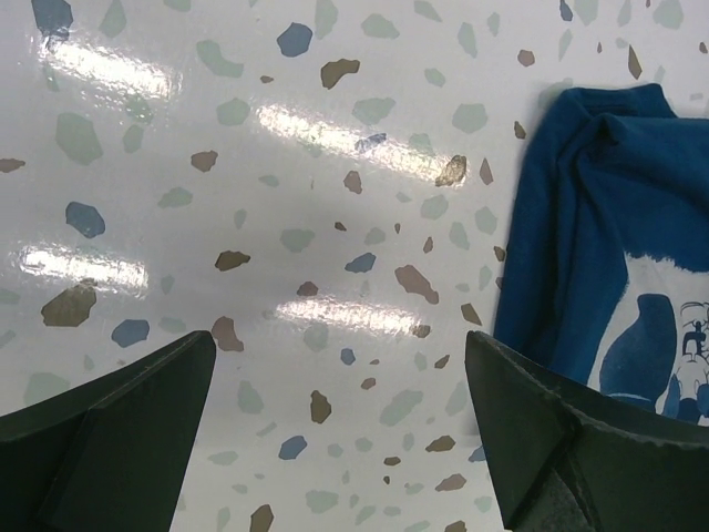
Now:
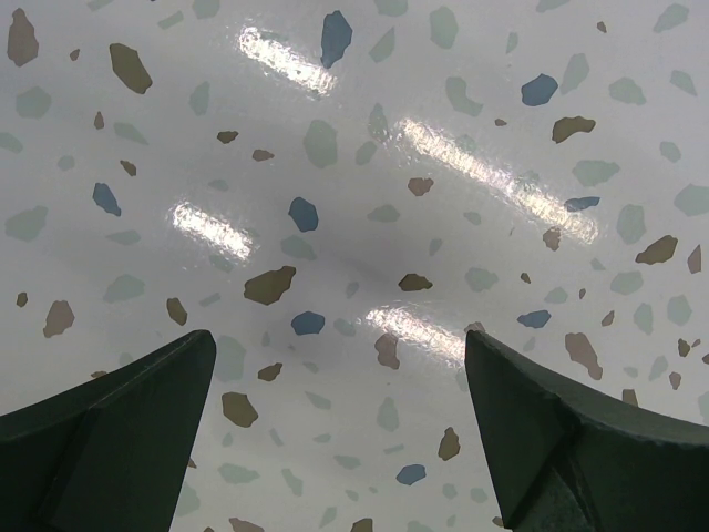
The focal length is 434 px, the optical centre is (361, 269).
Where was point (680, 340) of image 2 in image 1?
[495, 247]
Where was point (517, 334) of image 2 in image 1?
[350, 282]
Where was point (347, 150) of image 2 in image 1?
[111, 139]
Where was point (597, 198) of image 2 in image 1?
[383, 135]
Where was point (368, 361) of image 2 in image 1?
hidden
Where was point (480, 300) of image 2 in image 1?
[303, 260]
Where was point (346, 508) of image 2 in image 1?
[238, 503]
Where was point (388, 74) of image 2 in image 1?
[130, 50]
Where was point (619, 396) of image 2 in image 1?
[459, 312]
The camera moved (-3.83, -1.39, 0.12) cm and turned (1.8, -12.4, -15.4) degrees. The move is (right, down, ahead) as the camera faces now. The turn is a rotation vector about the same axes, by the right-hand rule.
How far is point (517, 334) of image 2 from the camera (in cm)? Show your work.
Same point in image 1: (350, 282)
Lens distortion: small
Without the rotation = (350, 282) rotated by (-1.8, 12.4, 15.4) degrees = (439, 305)
Disparity in x = 439 - 517 = -78 px
Pixels from centre = 439 - 361 = 78 px
Depth = (focal length × move right - pixels from centre × move ahead) / disparity = (434 × (-3.83) - 78 × 0.12) / (-78) = (-1662.22 - 9.36) / (-78) = -1671.58 / (-78) = 21.4 cm
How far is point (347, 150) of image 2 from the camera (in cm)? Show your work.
Same point in image 1: (111, 139)
Lens distortion: small
Without the rotation = (111, 139) rotated by (-1.8, 12.4, 15.4) degrees = (261, 120)
Disparity in x = 261 - 347 = -86 px
Pixels from centre = 261 - 361 = -100 px
Depth = (focal length × move right - pixels from centre × move ahead) / disparity = (434 × (-3.83) - (-100) × 0.12) / (-86) = (-1662.22 - (-12)) / (-86) = -1650.22 / (-86) = 19.2 cm
